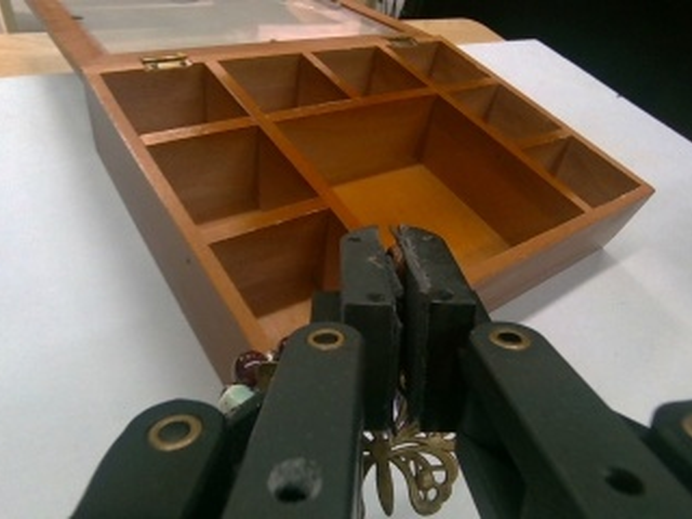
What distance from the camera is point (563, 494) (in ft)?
0.158

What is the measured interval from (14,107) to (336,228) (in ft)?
0.737

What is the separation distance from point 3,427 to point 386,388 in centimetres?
15.4

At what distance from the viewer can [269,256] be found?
19.7cm

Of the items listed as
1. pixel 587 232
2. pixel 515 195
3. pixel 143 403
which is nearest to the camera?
pixel 143 403

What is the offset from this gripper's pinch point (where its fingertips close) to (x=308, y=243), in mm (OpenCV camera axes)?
(-25, -14, 94)

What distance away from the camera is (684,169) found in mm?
425

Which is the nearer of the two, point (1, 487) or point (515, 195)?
point (1, 487)

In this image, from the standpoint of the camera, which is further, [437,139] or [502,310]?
[437,139]

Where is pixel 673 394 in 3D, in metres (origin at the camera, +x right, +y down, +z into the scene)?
(0.167, 0.069, 0.239)

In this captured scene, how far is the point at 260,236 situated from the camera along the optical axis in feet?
0.610

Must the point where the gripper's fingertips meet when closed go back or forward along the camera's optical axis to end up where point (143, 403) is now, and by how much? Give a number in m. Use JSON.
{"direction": "forward", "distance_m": 0.064}

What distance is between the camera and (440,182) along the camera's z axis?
316mm

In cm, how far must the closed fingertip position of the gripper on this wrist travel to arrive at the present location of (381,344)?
3.4

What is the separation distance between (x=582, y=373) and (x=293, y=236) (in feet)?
0.527

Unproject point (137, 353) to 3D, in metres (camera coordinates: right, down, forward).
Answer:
(-0.086, 0.039, 0.190)

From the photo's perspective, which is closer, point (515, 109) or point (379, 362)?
point (379, 362)

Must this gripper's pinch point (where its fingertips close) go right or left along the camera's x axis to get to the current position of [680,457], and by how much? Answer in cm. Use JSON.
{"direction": "right", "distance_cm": 3.0}

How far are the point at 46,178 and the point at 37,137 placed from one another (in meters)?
0.038

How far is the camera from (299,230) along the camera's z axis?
198 mm

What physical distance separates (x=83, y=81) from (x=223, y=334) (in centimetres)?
15.7

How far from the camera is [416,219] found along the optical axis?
0.937ft

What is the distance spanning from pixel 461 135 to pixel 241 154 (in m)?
0.139

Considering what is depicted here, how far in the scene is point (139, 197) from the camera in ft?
0.692

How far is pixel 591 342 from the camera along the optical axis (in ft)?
0.822

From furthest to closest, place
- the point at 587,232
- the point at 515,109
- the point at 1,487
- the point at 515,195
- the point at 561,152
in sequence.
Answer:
the point at 515,109 → the point at 561,152 → the point at 515,195 → the point at 587,232 → the point at 1,487

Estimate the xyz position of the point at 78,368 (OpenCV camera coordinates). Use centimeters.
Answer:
(-10.4, 4.3, 18.0)
